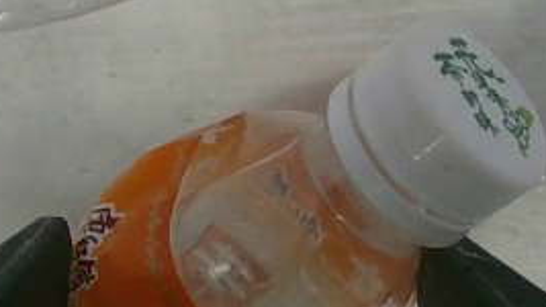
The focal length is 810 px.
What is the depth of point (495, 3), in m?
0.155
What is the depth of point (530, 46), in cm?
15.6
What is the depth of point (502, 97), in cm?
12.1
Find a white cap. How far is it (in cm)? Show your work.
Pixel: (438, 138)
Endpoints: (377, 54), (492, 214)
Size in pixels = sqrt((492 - 377)**2 + (214 - 54)**2) = 197 px
Actual size ~ 2.9 cm
Depth = focal length * actual size / size in pixels = 810 * 2.9 / 197 = 11.9 cm
